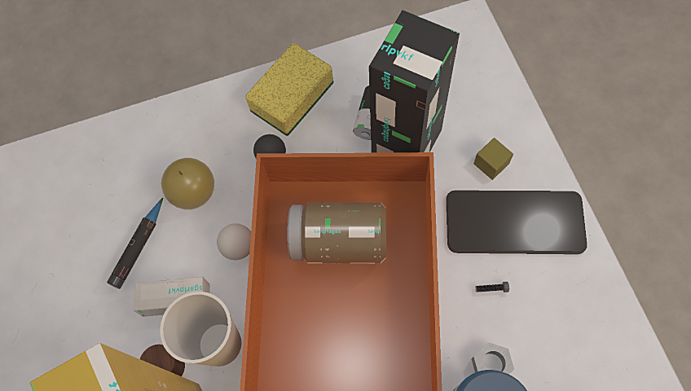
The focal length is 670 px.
Question: How far is the phone at (516, 221) from me, looking through this camera? Use centimetres.
Answer: 78.4

Question: Which of the two, the surface at (445, 4) or the box at (164, 293), is further from the camera?
Answer: surface at (445, 4)

Question: Estimate the distance between the camera and the bolt at (493, 287). Use centimetres.
Answer: 75.6

Question: Which lies at the greater depth: the surface at (354, 380) or the surface at (439, 11)?
Answer: surface at (439, 11)

Question: Looking at this photo, what's the depth of the marker at (134, 248)? Use centimetres.
Answer: 78.7

